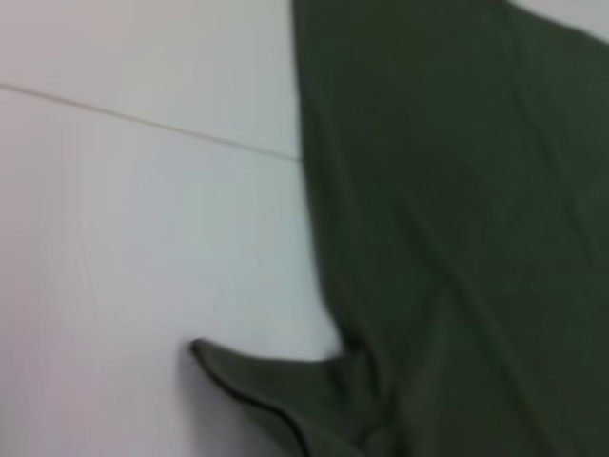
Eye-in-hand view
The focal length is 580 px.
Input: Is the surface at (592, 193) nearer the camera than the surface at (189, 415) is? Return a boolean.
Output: false
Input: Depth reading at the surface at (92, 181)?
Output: 30.1 centimeters
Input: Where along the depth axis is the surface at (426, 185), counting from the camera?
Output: 41.8 centimeters
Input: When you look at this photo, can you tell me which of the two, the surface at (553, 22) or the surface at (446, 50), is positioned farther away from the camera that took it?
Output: the surface at (553, 22)
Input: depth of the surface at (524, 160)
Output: 49.3 centimeters
